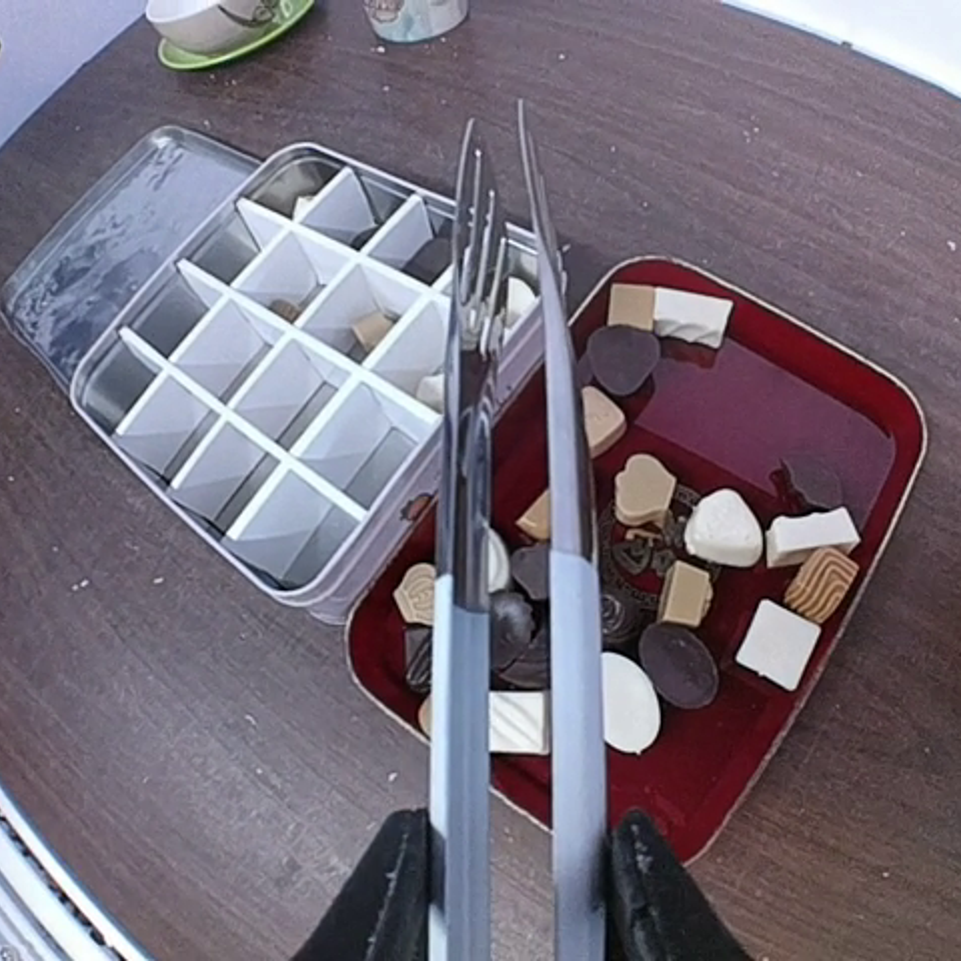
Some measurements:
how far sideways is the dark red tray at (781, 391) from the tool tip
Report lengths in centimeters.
right 12.5cm
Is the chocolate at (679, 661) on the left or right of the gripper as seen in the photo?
right
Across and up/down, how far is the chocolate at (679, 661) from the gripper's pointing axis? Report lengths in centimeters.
right 6.2cm / down 7.4cm
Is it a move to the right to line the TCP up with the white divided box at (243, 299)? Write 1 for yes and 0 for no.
0
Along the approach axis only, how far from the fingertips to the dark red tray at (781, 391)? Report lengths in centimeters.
22.6cm
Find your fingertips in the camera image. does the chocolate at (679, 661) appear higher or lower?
higher
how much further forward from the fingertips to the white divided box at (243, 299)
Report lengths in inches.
9.3in
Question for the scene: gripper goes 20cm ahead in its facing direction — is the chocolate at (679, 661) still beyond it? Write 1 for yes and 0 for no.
0
